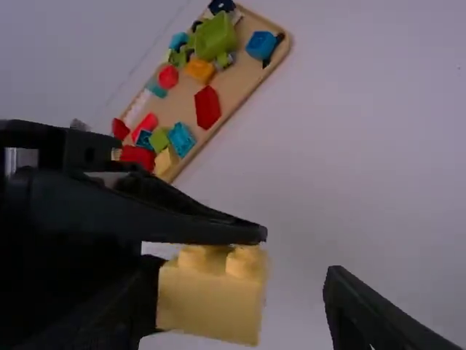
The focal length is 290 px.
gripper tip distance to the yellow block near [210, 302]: 0.011 meters.
